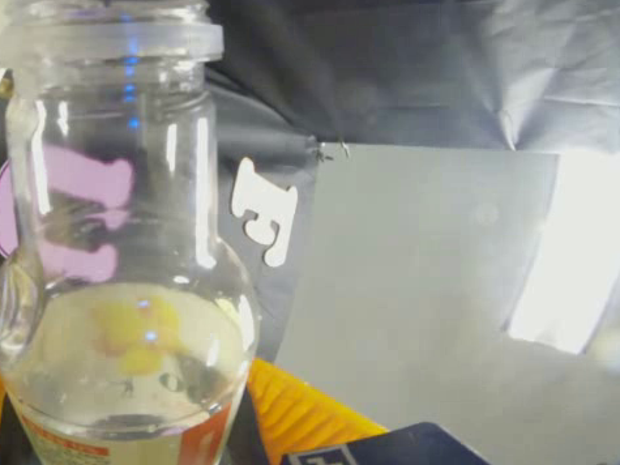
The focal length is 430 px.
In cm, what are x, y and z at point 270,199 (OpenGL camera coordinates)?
(-13.3, 12.9, -146.1)

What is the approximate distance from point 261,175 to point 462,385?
1.25m

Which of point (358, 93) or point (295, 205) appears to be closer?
point (358, 93)

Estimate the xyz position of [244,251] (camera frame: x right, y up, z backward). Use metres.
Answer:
(-0.199, -0.067, -1.314)

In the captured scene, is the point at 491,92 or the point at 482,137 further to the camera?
the point at 482,137

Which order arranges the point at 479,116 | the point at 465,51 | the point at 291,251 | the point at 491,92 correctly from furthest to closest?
the point at 291,251
the point at 479,116
the point at 491,92
the point at 465,51

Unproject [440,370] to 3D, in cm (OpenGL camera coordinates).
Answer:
(57.0, -61.6, -158.3)

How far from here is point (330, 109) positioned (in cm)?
140.0

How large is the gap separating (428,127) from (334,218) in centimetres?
61.4

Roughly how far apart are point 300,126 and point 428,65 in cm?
75.0

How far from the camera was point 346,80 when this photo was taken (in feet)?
3.81

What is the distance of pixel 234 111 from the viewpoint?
1306 millimetres

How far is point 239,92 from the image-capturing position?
1343 mm

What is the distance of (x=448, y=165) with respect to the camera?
1689mm

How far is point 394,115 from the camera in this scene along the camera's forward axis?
1.34 metres

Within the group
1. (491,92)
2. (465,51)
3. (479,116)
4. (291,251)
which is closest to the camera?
(465,51)

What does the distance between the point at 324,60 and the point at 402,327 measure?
1.14 metres

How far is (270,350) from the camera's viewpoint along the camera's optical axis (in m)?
1.49

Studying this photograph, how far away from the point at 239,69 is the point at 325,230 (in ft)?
2.75

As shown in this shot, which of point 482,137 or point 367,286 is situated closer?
point 482,137

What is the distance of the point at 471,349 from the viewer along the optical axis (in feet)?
5.15

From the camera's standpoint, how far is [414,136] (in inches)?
57.42

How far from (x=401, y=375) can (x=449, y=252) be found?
0.56m
